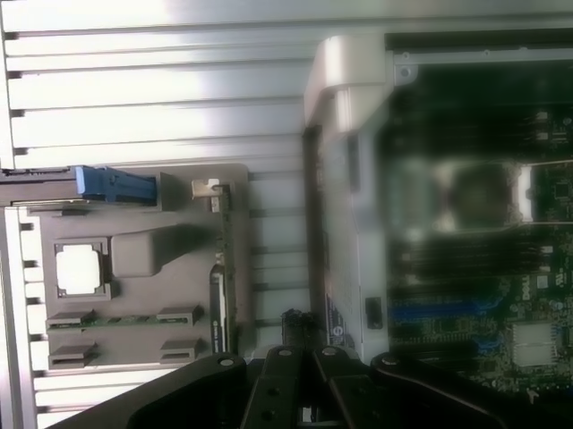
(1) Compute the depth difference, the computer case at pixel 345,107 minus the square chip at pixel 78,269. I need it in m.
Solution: -0.136 m
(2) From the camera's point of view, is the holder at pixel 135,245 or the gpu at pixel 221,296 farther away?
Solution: The gpu
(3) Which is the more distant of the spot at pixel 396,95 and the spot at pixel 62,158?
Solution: The spot at pixel 62,158
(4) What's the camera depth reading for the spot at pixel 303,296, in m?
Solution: 0.382 m
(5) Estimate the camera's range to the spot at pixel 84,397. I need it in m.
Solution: 0.379 m
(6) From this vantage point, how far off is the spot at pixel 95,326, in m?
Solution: 0.346 m
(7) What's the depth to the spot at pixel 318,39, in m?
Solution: 0.372 m
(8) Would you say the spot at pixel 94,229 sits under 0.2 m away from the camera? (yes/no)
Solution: No
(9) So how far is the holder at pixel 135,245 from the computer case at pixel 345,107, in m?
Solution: 0.160 m
